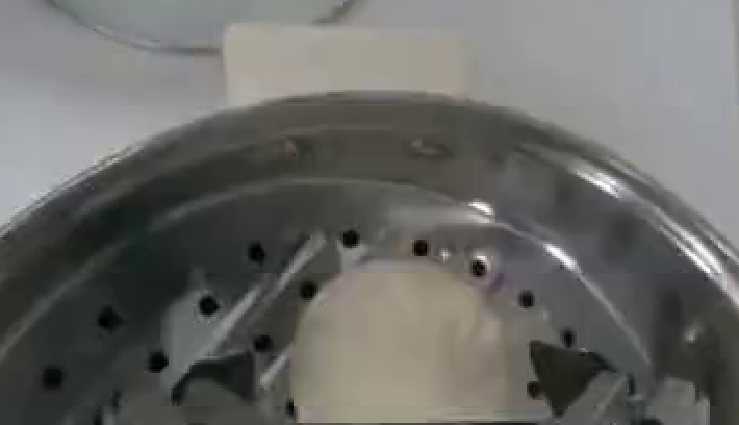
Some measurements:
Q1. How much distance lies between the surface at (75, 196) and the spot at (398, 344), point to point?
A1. About 123 millimetres, straight-line.

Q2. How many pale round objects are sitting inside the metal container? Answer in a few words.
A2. Just one

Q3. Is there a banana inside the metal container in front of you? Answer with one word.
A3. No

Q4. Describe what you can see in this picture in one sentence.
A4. A shiny metal steamer-like pan with small holes in its base holds a pale round object, with gripper fingers on either side of it and a light surface behind.

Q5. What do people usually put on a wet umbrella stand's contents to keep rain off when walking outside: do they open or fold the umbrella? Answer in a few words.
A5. They open it

